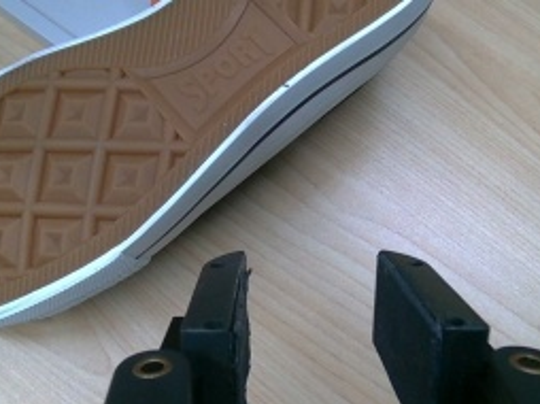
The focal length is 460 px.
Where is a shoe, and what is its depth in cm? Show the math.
Pixel: (88, 149)
Edge pixels: (101, 32), (194, 217)
Span in pixels = sqrt((194 - 101)^2 + (217 - 32)^2) = 207 px
True span: about 7.9 cm
Depth = focal length * true span / span in pixels = 460 * 7.9 / 207 = 17.6 cm
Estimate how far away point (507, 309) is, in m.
0.210
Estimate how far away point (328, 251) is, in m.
0.216
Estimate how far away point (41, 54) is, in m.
0.175
